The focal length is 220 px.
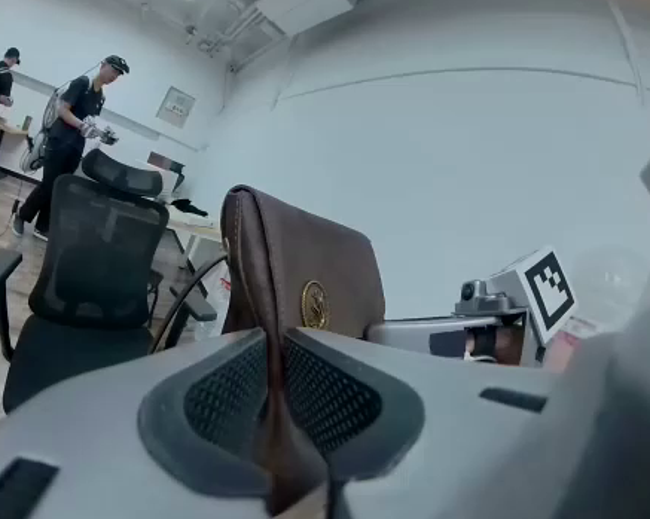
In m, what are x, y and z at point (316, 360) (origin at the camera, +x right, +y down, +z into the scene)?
(-0.002, 0.040, 0.089)

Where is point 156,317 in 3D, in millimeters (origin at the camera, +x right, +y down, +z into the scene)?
(-1202, 482, 1363)

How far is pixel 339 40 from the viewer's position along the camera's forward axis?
4.797 feet

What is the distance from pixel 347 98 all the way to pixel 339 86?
176mm

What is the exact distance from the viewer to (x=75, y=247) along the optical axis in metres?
0.513

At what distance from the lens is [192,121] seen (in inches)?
104.06

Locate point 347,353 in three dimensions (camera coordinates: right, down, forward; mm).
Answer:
(9, 35, 84)

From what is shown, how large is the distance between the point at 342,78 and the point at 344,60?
0.754ft

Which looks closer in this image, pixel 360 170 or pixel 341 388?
pixel 341 388

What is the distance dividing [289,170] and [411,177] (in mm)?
891

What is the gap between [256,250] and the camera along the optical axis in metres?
0.108

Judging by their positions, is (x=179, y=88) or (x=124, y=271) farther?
(x=179, y=88)

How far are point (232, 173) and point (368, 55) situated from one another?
5.416ft

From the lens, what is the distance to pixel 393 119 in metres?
1.118

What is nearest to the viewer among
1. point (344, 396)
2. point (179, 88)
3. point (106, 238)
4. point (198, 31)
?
point (344, 396)

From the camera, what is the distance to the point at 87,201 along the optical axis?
55.3 centimetres

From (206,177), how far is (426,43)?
105.58 inches

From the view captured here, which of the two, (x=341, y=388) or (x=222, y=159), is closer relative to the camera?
(x=341, y=388)

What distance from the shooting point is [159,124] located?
231.9 centimetres

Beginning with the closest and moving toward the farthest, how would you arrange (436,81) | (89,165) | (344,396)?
(344,396) < (89,165) < (436,81)

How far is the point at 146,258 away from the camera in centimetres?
76.6

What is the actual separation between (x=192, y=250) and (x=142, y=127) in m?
2.112

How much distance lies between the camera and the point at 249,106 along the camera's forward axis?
2.187 meters
